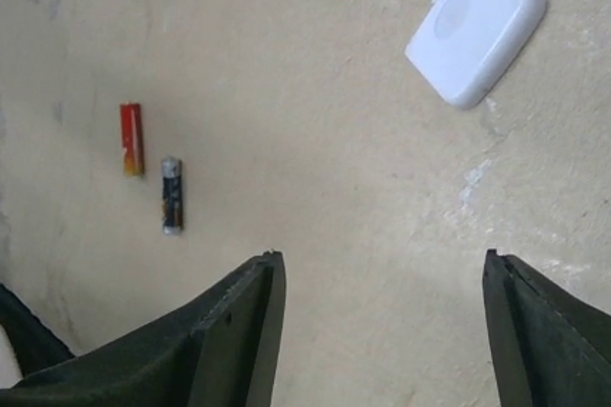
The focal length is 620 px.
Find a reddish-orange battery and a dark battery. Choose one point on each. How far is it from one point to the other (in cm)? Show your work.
Reddish-orange battery: pixel (130, 110), depth ≈ 35.8 cm
Dark battery: pixel (173, 167), depth ≈ 33.8 cm
Gap across the image ≈ 4.6 cm
Depth gap = 35.8 − 33.8 = 2.0 cm
Distance = √(gap across the image² + depth gap²) = √(4.6² + 2.0²) = 5.0 cm
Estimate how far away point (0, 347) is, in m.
0.231
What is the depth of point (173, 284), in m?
0.362
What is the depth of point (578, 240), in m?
0.205
